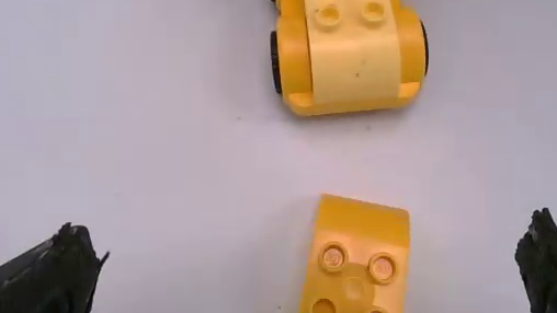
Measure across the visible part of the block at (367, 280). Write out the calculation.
True span: about 3.2 cm
Opposite edges: (306, 273), (406, 286)
Span in pixels = sqrt((406 - 306)^2 + (286 - 273)^2) = 101 px
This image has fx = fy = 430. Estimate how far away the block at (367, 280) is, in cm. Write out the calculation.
Depth = focal length * true span / span in pixels = 430 * 3.2 / 101 = 13.6 cm
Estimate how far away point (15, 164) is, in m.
0.180
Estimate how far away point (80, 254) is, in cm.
8.9
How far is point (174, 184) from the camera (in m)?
0.173
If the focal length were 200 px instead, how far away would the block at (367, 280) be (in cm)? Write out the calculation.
Depth = focal length * true span / span in pixels = 200 * 3.2 / 101 = 6.3 cm
